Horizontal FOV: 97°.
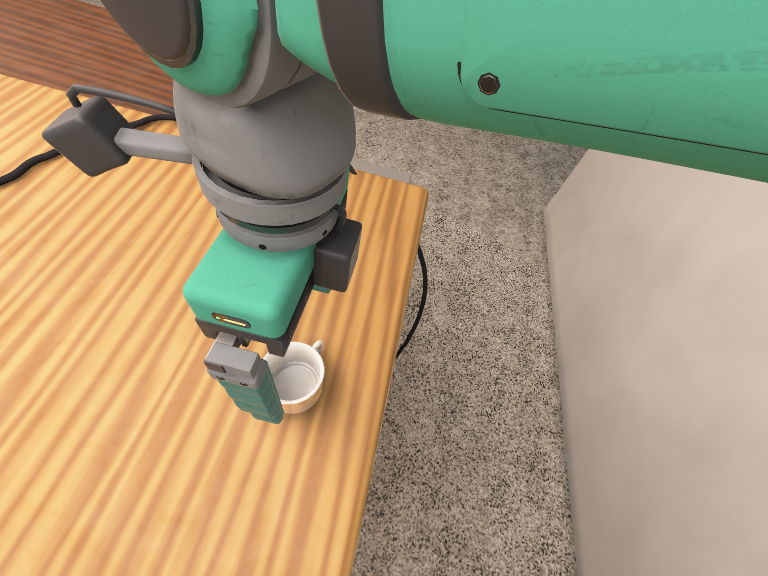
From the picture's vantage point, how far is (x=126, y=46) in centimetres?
91.8

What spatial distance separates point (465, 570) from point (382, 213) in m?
1.058

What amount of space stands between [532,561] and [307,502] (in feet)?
3.343

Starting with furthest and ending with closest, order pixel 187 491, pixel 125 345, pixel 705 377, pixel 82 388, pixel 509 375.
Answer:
pixel 509 375
pixel 705 377
pixel 125 345
pixel 82 388
pixel 187 491

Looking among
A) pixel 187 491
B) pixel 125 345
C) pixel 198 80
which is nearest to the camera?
pixel 198 80

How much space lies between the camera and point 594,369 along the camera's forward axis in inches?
47.15

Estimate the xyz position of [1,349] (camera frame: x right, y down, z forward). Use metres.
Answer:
(-0.496, 0.080, 0.440)

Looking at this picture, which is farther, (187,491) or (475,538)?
(475,538)

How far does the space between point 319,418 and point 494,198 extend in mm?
1829

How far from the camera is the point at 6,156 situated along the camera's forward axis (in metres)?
0.618

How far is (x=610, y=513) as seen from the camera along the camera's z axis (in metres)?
0.973

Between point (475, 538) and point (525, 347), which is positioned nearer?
point (475, 538)

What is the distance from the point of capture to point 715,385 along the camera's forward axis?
0.781m

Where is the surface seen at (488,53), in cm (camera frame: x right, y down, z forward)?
(1.9, -4.2, 6.0)

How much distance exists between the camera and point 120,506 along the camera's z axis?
1.219 ft

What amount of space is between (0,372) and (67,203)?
30.2cm

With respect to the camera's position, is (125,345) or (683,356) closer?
(125,345)

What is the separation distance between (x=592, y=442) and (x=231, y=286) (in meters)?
1.322

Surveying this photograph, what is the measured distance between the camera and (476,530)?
41.64 inches

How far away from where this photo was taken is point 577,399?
124.5 cm

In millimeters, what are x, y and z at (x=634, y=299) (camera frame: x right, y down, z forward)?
(810, 37, 1097)

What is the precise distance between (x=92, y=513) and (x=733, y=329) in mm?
1192

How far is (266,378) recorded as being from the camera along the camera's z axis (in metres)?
0.204
